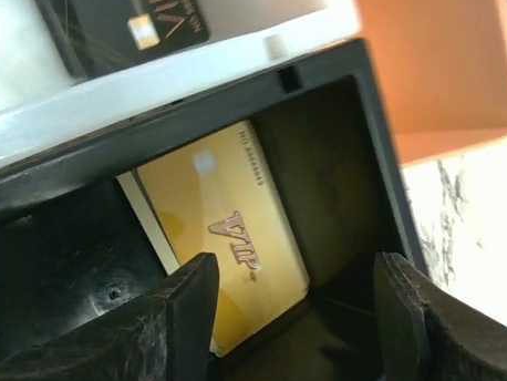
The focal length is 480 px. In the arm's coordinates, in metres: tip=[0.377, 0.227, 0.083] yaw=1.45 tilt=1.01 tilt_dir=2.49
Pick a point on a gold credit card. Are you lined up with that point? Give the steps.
Gold credit card: pixel (206, 188)
Where the gripper would land if lowered straight down: (203, 241)
Error right in the picture ≈ 0.001 m
Error up in the picture ≈ 0.021 m
Picture right, in the arm's axes = (cos(yaw), sin(yaw)) = (cos(1.45), sin(1.45)) = (0.121, 0.993)
Picture up, in the arm's axes = (-sin(yaw), cos(yaw)) = (-0.993, 0.121)
Move = error right × picture right + error up × picture up = 0.001 × (0.121, 0.993) + 0.021 × (-0.993, 0.121) = (-0.021, 0.004) m
New position = tip + move = (0.377, 0.227) + (-0.021, 0.004) = (0.356, 0.231) m
Distance to move = √((-0.021)² + 0.004²) = 0.021 m
Lined up (within 0.02 m)? 0.021 ≥ 0.02, so no
